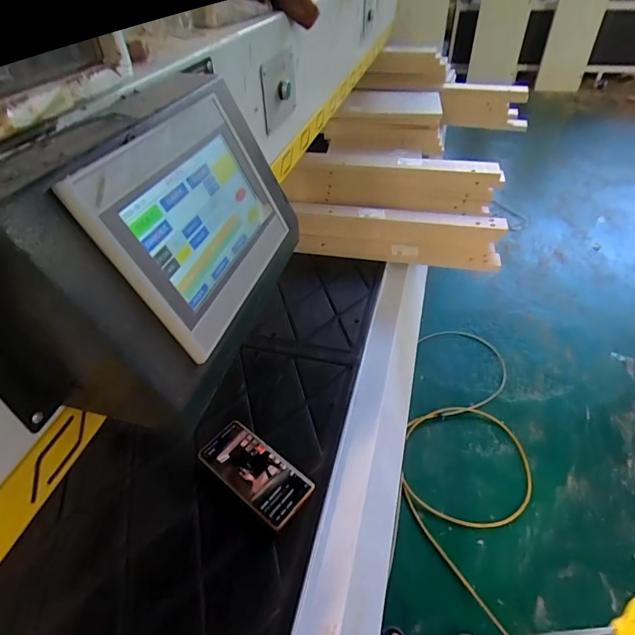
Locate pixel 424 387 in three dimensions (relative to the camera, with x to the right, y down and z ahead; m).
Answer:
(0.442, 0.289, 1.710)

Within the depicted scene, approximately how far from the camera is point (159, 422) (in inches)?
12.41

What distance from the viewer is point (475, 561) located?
1251mm

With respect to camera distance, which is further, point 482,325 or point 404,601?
point 482,325

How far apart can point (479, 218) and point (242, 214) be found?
0.681m

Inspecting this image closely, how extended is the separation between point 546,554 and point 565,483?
10.73 inches

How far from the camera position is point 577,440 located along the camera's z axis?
155.4cm

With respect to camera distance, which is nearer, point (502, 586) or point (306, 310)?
point (306, 310)

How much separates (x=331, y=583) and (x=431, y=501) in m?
0.973

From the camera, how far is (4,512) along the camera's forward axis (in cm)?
30.3

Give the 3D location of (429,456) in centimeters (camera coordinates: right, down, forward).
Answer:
(41.1, 50.9, 152.4)

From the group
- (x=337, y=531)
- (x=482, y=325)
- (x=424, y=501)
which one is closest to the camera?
(x=337, y=531)

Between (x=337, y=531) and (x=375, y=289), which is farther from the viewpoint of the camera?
(x=375, y=289)

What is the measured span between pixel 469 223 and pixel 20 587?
0.967m

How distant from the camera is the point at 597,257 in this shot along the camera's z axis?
7.873 ft

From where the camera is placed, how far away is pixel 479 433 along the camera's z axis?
5.189ft

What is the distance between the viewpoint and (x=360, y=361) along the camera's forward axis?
2.421 ft

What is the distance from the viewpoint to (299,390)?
690mm

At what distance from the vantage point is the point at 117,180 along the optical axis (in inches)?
10.78

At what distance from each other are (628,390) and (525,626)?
108.6 centimetres

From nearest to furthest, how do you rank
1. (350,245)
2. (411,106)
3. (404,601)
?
1. (350,245)
2. (404,601)
3. (411,106)

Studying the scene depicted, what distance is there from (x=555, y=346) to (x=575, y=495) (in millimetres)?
733

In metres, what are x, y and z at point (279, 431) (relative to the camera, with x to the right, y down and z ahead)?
(-0.058, 0.174, 0.631)
